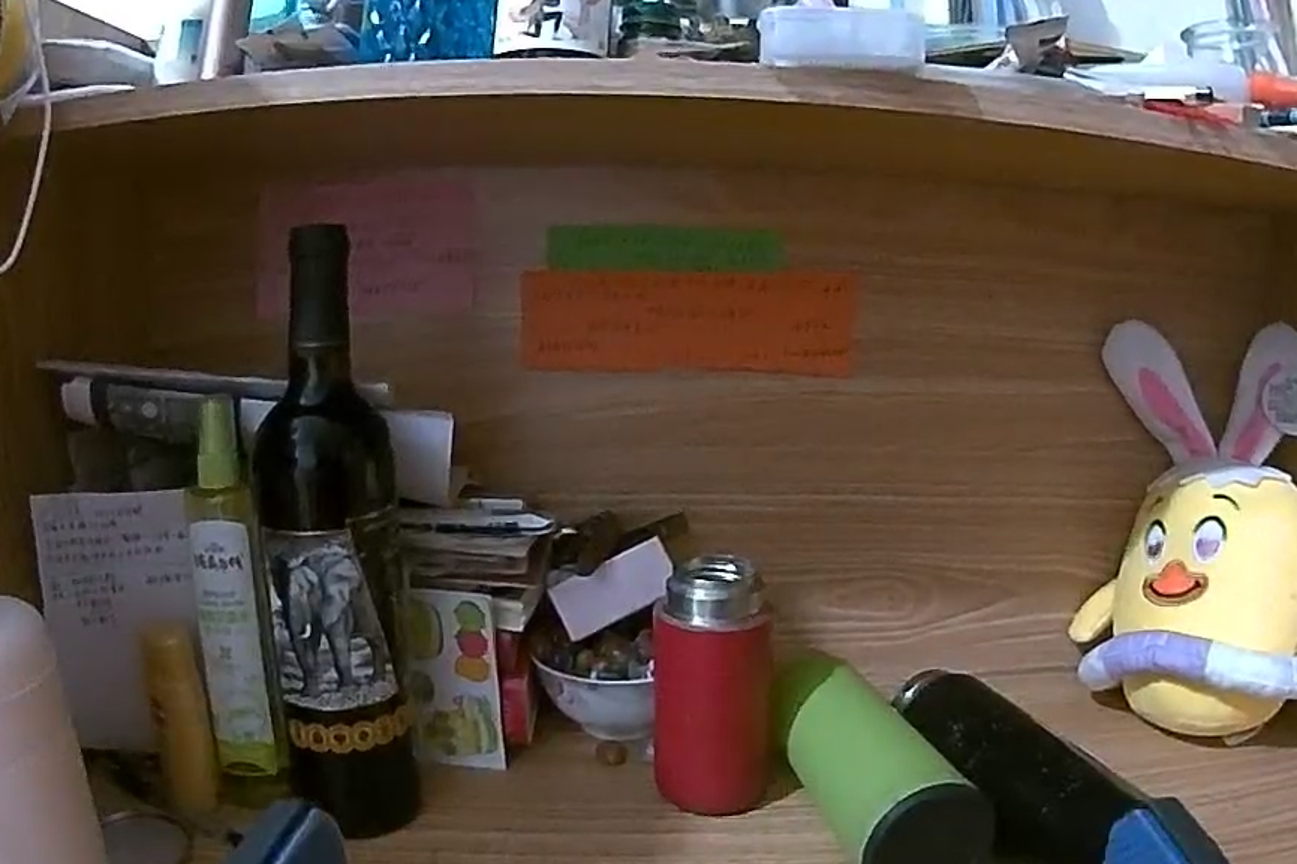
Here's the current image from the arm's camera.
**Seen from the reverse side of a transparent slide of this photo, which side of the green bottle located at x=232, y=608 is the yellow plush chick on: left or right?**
left

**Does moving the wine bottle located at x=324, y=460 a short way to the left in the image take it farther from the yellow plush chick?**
yes

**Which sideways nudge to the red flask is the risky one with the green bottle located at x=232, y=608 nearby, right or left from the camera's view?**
left

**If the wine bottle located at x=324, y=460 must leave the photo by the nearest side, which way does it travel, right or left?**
left

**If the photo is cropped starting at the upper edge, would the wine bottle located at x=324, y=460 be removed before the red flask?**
yes

